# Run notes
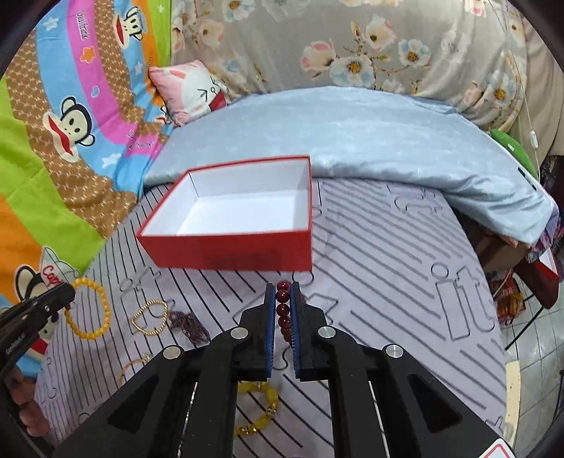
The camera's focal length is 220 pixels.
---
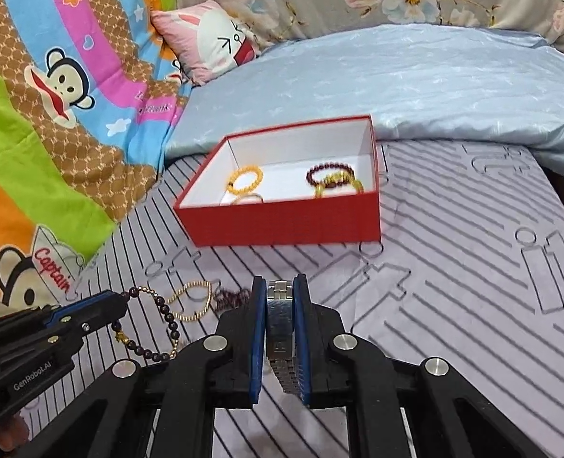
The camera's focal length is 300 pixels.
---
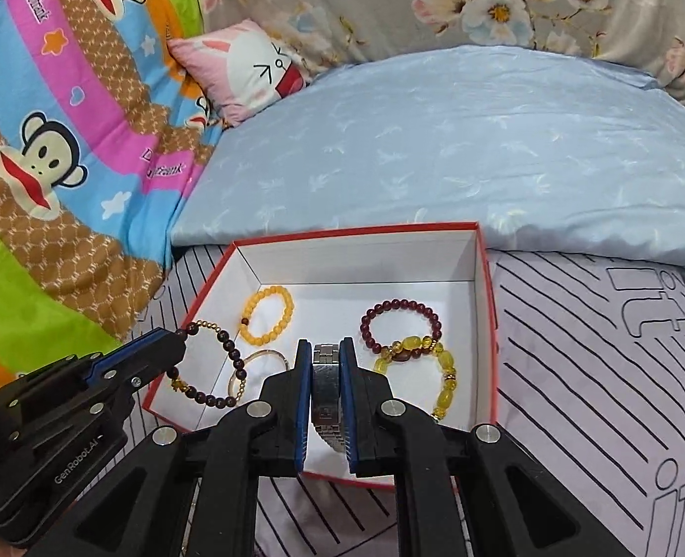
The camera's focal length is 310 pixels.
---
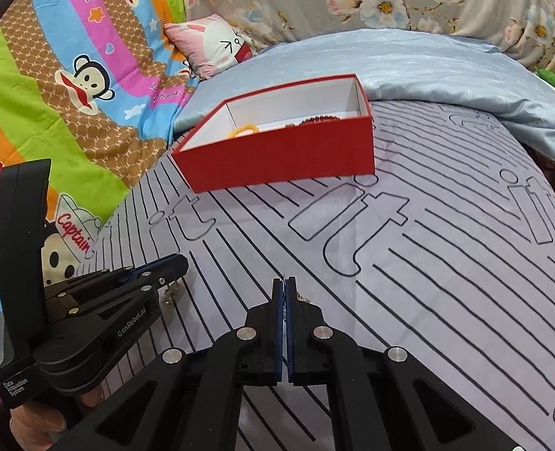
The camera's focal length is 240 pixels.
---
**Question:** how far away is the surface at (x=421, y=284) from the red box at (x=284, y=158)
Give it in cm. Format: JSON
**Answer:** {"answer_cm": 17.4}

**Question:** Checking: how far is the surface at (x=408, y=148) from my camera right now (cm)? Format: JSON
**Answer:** {"answer_cm": 24.0}

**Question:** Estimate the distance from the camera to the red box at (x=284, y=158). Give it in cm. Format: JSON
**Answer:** {"answer_cm": 23.8}

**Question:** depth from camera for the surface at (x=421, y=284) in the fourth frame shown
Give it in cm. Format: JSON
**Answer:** {"answer_cm": 14.2}

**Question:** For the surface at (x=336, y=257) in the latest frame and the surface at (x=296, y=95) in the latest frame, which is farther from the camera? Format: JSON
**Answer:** {"answer": "surface at (x=296, y=95) in the latest frame"}

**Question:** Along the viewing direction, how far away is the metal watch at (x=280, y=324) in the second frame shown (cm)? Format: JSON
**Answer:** {"answer_cm": 10.9}

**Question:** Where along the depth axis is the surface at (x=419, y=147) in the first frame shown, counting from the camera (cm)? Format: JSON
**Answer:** {"answer_cm": 42.2}

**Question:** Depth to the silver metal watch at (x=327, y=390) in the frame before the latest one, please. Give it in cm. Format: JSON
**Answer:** {"answer_cm": 10.9}

